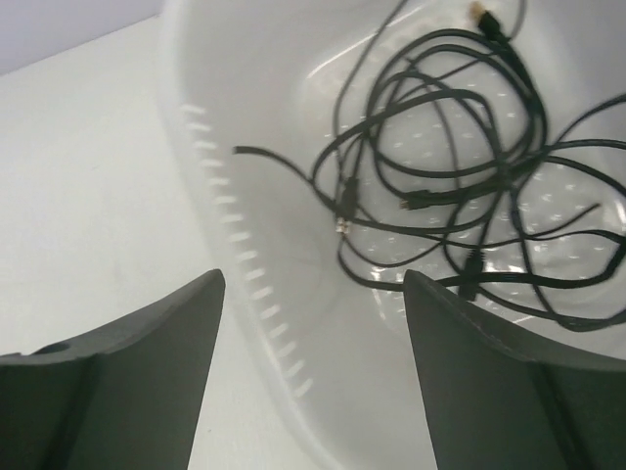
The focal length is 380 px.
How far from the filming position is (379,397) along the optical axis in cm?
26.2

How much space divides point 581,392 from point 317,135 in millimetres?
323

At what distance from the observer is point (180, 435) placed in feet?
0.345

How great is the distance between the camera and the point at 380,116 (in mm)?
330

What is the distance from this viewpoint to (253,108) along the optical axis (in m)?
0.298

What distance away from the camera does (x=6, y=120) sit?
0.469m

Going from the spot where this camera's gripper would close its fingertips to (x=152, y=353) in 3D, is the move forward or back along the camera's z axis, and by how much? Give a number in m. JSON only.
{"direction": "back", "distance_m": 0.063}

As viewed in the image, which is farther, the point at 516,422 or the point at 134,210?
the point at 134,210

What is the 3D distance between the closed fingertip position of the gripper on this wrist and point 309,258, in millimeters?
212

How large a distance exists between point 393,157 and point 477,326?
0.260m

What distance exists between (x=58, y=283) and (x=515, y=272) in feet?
1.622

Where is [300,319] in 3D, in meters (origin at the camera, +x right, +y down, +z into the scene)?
(-0.009, 0.051, 0.245)

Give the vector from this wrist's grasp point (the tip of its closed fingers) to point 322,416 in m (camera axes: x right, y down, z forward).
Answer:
(0.006, 0.083, 0.067)

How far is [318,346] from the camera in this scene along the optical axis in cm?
25.4

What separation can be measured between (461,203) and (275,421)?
27.2 cm

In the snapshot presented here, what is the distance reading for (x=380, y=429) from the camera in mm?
234

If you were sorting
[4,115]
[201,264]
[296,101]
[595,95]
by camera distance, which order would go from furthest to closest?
[4,115], [201,264], [296,101], [595,95]

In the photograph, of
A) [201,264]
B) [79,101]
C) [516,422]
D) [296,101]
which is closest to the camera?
[516,422]

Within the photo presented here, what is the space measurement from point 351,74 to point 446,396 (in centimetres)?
30.1

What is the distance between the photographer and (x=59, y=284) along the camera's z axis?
0.454 meters

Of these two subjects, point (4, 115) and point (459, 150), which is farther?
point (4, 115)

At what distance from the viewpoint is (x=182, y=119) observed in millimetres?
226

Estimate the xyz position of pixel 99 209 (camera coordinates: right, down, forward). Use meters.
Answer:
(-0.245, -0.035, 0.432)

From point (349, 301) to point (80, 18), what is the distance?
1.290 ft

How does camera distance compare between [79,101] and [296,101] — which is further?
[79,101]

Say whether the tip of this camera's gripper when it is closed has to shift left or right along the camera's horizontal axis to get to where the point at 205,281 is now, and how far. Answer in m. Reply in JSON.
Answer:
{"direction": "left", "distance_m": 0.036}

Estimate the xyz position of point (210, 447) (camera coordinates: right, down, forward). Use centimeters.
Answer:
(-11.0, 22.0, 40.1)
